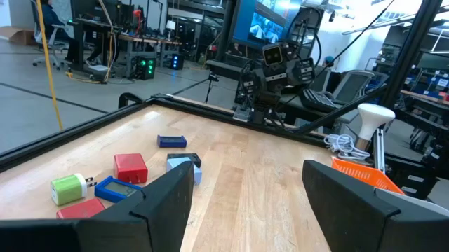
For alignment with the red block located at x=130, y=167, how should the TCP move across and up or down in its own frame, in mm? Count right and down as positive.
(-166, 129)
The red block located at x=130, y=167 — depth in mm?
366
